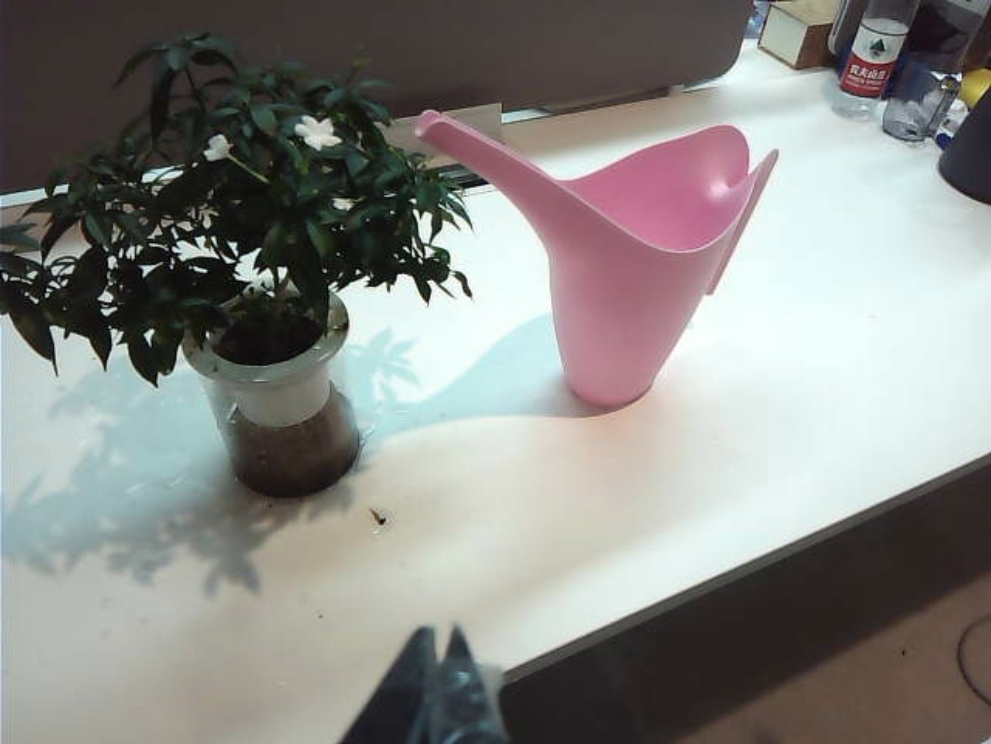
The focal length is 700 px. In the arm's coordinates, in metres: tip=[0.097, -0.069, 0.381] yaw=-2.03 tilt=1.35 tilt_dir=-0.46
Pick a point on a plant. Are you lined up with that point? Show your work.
Plant: at (264, 295)
Going straight down, the gripper lands: below the picture
Offset right in the picture ≈ -0.163 m
Offset up in the picture ≈ 0.353 m
Picture right, in the arm's axes = (cos(yaw), sin(yaw)) = (cos(-2.03), sin(-2.03)) = (-0.443, -0.896)
Picture up, in the arm's axes = (-sin(yaw), cos(yaw)) = (0.896, -0.443)
Move = offset right × picture right + offset up × picture up = -0.163 × (-0.443, -0.896) + 0.353 × (0.896, -0.443) = (0.388, -0.010) m
Goal = tip + move = (0.097, -0.069) + (0.388, -0.010) = (0.485, -0.079) m
Distance to move = √(0.388² + (-0.010)²) = 0.388 m
Lined up (within 0.02 m)? 0.388 ≥ 0.02, so no
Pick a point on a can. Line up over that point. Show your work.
Can: at (634, 264)
Going straight down, the gripper lands: below the picture
Offset right in the picture ≈ 0.094 m
Offset up in the picture ≈ 0.371 m
Picture right, in the arm's axes = (cos(yaw), sin(yaw)) = (cos(-2.03), sin(-2.03)) = (-0.443, -0.896)
Picture up, in the arm's axes = (-sin(yaw), cos(yaw)) = (0.896, -0.443)
Move = offset right × picture right + offset up × picture up = 0.094 × (-0.443, -0.896) + 0.371 × (0.896, -0.443) = (0.291, -0.249) m
Goal = tip + move = (0.097, -0.069) + (0.291, -0.249) = (0.388, -0.318) m
Distance to move = √(0.291² + (-0.249)²) = 0.383 m
Lined up already (within 0.02 m)? 0.383 ≥ 0.02, so no
